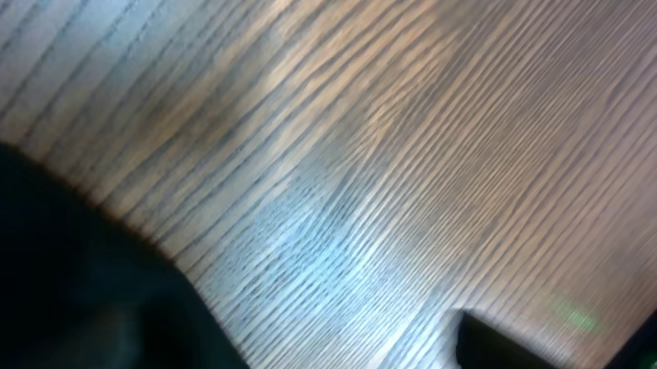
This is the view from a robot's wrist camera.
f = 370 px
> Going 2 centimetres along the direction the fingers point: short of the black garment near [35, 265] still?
yes
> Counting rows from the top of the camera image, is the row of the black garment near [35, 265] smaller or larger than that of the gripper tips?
smaller
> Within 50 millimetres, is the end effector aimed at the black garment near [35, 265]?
no
